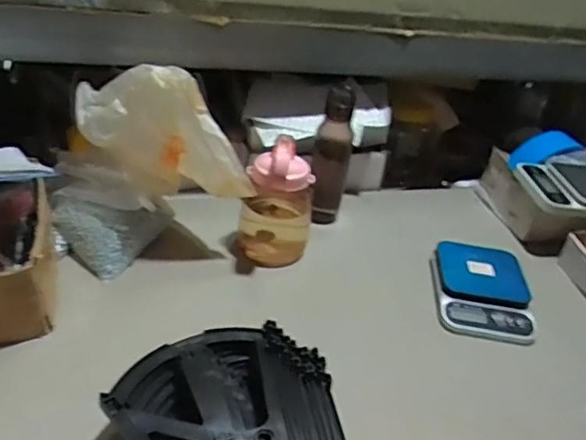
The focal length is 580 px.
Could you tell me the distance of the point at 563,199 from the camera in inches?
43.35

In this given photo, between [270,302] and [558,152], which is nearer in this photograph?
[270,302]

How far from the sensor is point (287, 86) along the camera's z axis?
1156 millimetres

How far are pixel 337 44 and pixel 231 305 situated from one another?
20.68 inches

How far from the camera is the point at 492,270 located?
38.06 inches

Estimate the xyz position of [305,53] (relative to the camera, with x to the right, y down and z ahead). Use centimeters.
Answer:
(2.3, -30.4, 106.4)

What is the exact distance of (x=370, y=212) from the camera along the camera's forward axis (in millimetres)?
1163

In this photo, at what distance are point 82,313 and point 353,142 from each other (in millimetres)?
552

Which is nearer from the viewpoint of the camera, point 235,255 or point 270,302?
point 270,302

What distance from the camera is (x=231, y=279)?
0.912 m

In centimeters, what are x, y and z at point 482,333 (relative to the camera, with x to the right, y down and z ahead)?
(28.7, 17.2, 88.2)

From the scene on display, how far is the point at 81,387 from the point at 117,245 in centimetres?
24.5

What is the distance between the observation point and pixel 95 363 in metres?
0.733

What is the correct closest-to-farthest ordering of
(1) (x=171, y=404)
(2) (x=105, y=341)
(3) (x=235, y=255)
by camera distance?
(1) (x=171, y=404), (2) (x=105, y=341), (3) (x=235, y=255)

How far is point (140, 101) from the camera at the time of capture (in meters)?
0.876

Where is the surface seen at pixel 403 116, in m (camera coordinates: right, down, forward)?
(0.266, -0.251, 1.406)

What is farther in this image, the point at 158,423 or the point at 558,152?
the point at 558,152

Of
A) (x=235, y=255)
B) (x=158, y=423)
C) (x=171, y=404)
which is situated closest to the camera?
(x=158, y=423)

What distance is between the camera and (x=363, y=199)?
3.924 ft

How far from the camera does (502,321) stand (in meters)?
0.894

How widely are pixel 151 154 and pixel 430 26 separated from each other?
1.859ft

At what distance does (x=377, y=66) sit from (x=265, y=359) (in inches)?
27.77

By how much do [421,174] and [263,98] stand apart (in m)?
0.455
